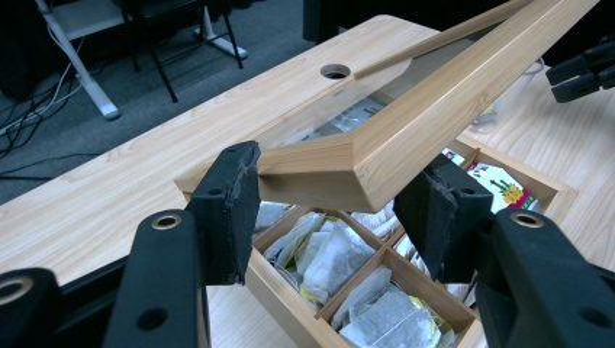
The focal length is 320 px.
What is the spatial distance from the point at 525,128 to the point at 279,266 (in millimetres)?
385

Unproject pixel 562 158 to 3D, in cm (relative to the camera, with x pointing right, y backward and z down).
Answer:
(30.6, -37.6, -1.9)

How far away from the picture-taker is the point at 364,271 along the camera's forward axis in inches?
8.49

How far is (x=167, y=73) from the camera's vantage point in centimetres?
180.7

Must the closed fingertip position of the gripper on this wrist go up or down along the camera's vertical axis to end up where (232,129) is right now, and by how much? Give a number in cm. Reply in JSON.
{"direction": "up", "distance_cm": 5.6}

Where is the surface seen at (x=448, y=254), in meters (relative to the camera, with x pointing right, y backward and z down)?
(0.036, -0.080, 0.020)

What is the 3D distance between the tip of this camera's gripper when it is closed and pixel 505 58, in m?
0.07

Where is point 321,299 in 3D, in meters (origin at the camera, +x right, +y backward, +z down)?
(0.009, -0.221, 0.088)

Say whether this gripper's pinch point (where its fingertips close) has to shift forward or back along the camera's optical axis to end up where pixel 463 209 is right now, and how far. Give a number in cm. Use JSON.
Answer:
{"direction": "back", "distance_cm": 3.2}

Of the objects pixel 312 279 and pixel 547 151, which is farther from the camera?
pixel 547 151

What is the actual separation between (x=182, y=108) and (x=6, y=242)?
4.490ft

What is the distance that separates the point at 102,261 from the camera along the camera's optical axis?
0.30 m

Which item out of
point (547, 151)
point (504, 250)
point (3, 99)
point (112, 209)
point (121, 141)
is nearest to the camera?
point (504, 250)

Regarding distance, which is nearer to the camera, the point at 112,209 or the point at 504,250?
the point at 504,250

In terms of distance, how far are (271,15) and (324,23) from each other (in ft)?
3.09

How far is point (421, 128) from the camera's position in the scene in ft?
0.29

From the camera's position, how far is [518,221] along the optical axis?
2.80 inches

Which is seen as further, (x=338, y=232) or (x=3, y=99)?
(x=3, y=99)

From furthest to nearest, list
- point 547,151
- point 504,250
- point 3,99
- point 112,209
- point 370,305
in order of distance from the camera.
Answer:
1. point 3,99
2. point 547,151
3. point 112,209
4. point 370,305
5. point 504,250

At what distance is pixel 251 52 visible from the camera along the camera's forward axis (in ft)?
6.40

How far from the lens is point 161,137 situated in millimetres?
417

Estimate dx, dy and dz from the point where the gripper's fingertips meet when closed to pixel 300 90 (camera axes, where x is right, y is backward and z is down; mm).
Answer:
(-15, -376, -124)

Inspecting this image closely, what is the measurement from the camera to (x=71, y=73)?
5.755 ft

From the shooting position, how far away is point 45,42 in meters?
1.67

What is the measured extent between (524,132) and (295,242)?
358 mm

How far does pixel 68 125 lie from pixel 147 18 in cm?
65.1

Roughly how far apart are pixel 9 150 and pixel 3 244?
148.7 centimetres
